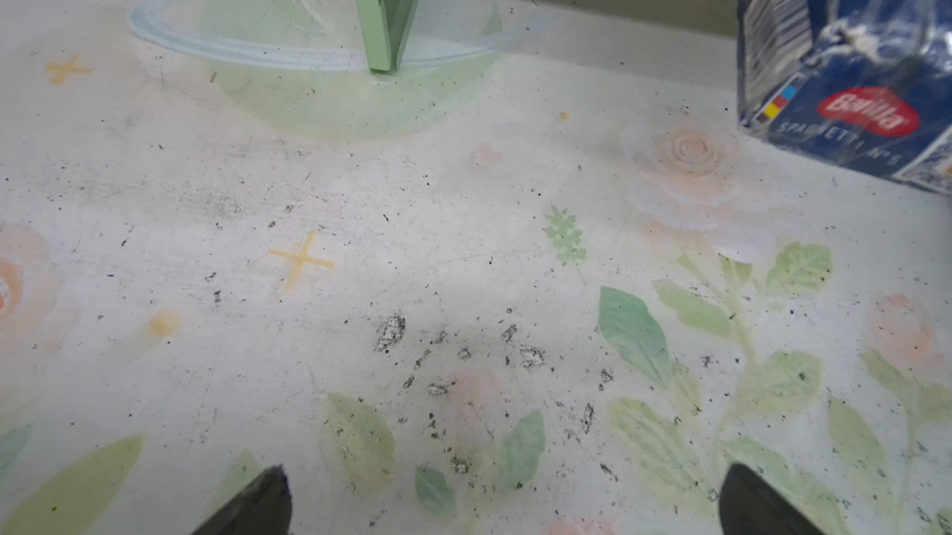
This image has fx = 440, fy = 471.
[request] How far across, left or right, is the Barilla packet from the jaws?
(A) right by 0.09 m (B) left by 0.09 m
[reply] A
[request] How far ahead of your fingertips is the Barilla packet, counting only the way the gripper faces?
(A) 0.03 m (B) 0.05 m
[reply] B
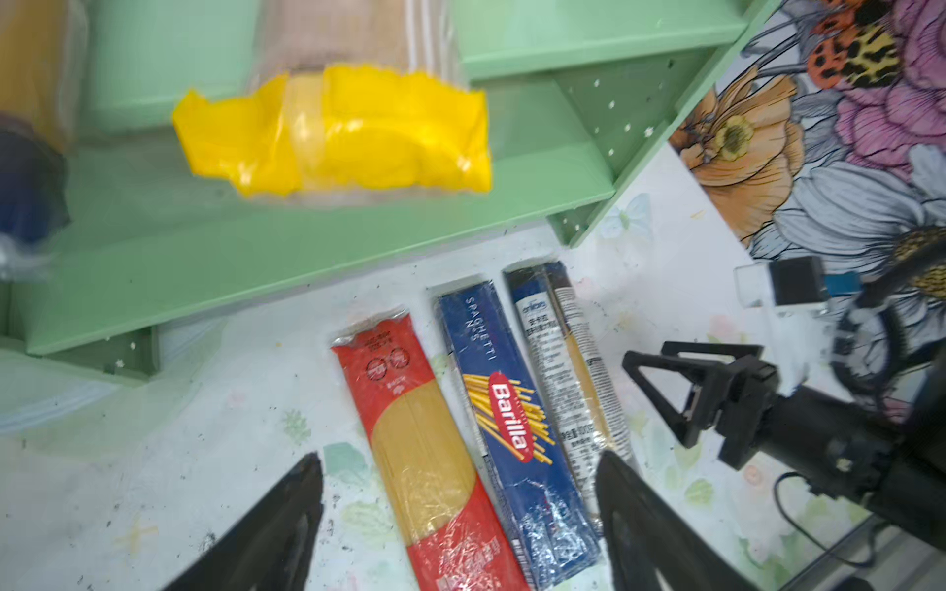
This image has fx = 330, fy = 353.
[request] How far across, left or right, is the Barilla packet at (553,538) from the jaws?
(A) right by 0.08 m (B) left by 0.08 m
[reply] A
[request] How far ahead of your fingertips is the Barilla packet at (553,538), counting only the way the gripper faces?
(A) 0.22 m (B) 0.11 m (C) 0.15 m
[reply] B
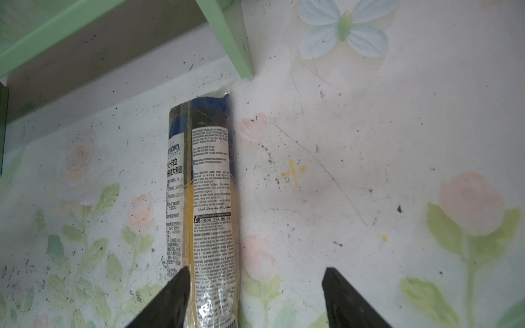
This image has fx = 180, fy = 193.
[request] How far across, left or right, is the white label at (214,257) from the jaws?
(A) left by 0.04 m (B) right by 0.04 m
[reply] A
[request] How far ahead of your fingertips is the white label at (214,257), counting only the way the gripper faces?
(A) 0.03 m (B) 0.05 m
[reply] B
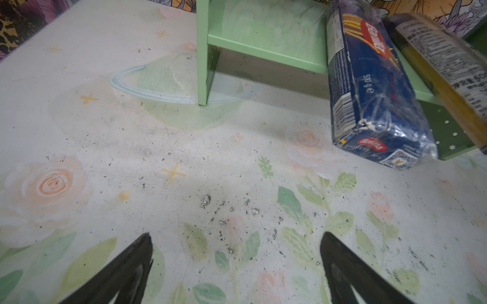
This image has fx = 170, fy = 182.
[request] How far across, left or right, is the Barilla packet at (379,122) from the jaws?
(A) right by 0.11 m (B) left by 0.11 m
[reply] A
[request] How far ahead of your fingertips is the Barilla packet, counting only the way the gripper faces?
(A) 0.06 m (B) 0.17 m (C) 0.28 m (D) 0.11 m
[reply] A
